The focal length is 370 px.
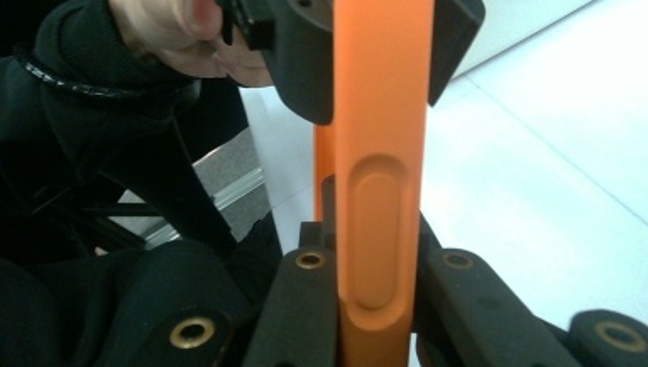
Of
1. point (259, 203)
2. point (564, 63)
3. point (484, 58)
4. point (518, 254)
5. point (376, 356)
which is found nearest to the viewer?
point (376, 356)

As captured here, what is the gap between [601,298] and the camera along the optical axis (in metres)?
0.181

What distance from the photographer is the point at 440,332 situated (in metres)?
0.073

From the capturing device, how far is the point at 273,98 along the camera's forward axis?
0.419 m

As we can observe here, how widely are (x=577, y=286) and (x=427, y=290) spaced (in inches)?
6.26

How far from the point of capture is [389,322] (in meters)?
0.068

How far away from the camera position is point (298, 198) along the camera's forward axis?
31.5 cm

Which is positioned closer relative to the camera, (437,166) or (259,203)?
(437,166)

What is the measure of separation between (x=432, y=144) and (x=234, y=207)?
1190 mm

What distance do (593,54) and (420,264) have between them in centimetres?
27.5

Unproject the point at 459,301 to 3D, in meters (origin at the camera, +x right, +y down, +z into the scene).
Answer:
(0.024, 0.021, 0.064)

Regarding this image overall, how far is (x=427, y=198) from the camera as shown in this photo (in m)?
0.258

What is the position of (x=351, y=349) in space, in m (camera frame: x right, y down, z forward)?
(0.005, 0.031, 0.069)

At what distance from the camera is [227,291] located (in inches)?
11.97

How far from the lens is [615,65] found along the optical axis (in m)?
0.252

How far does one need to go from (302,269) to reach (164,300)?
0.790 ft

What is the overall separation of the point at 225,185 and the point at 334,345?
147.8 centimetres

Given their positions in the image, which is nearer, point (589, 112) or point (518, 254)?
point (518, 254)

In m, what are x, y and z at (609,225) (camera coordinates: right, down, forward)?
(0.155, 0.023, 0.197)

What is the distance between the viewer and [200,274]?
0.303 metres

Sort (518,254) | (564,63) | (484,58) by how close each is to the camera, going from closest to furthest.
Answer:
(518,254)
(564,63)
(484,58)

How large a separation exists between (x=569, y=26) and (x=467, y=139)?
0.129 metres

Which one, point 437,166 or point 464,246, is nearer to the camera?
point 464,246
